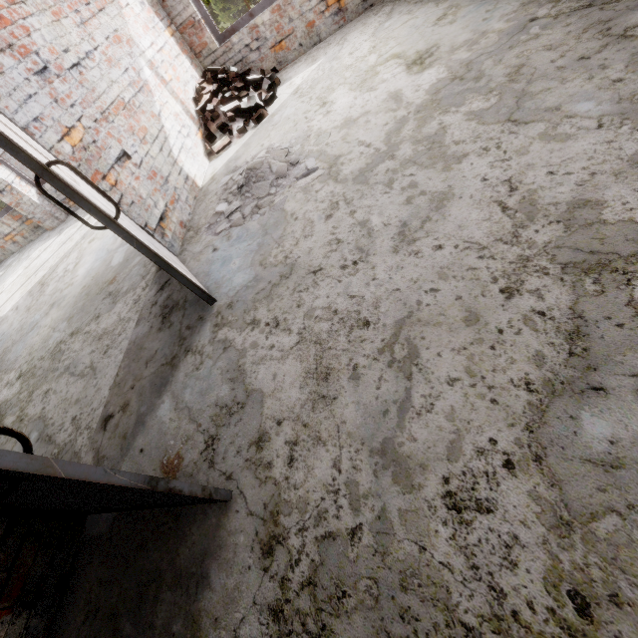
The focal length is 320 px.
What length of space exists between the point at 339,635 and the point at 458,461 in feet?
2.45

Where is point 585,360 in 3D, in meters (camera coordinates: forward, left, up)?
(1.20, -1.01, -0.16)

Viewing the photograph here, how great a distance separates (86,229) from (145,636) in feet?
21.4

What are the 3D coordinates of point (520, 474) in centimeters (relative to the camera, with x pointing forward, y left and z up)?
(112, -71, -55)

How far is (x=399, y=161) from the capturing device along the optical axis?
240cm

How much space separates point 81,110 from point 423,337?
3.57 meters

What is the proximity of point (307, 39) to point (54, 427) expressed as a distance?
607 cm

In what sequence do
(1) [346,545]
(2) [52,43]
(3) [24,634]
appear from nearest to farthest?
(1) [346,545] → (3) [24,634] → (2) [52,43]

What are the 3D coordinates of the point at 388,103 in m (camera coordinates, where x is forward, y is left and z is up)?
(2.95, -0.64, 2.00)

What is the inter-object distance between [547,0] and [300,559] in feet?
13.9

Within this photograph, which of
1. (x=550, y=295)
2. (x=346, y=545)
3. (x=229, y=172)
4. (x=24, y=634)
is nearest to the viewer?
(x=346, y=545)

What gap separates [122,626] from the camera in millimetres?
1542

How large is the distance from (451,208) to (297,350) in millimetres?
1254

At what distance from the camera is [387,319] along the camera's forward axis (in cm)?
173

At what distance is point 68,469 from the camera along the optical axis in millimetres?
1043

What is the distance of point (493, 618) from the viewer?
38.4 inches

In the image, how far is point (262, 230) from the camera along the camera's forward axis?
2.84m

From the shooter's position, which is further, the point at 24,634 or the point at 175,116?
the point at 175,116

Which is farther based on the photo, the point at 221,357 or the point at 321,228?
the point at 321,228

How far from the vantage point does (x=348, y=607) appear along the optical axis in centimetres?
116

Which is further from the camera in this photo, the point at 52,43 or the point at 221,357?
the point at 52,43

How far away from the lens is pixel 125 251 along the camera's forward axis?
14.1ft

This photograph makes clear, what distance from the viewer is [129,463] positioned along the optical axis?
2.11 metres
